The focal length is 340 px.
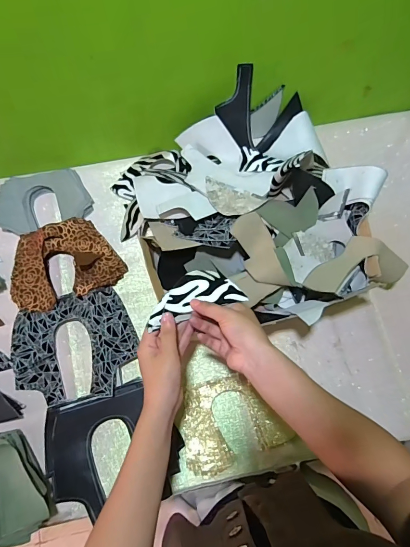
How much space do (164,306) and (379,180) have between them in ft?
1.21

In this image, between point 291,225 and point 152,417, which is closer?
point 152,417

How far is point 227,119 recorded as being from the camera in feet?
1.92

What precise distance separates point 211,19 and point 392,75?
0.37 metres

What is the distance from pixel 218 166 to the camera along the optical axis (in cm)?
58.7

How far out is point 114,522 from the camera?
322 mm

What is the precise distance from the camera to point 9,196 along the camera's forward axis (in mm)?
632

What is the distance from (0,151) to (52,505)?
0.58m

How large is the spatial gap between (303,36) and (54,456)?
2.388 ft

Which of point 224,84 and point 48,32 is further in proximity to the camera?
point 224,84

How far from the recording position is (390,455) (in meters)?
0.33

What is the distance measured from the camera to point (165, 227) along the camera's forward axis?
0.58 meters

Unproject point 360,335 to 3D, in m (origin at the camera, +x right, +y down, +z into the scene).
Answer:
(0.267, 0.108, 0.571)

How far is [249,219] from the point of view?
1.771 ft

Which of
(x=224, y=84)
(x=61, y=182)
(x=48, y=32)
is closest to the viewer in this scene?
(x=48, y=32)

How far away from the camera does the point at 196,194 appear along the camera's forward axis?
1.881 feet

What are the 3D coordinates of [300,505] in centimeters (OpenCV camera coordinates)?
(8.7, 21.3, 29.4)

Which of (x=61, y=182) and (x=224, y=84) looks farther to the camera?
(x=61, y=182)

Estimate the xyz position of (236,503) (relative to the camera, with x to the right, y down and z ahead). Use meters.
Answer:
(0.034, 0.250, 0.348)

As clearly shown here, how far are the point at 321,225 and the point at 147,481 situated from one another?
1.443ft

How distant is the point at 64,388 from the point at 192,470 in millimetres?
239

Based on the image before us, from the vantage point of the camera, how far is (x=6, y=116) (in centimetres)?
54.9

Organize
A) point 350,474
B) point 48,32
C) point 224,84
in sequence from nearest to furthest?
1. point 350,474
2. point 48,32
3. point 224,84
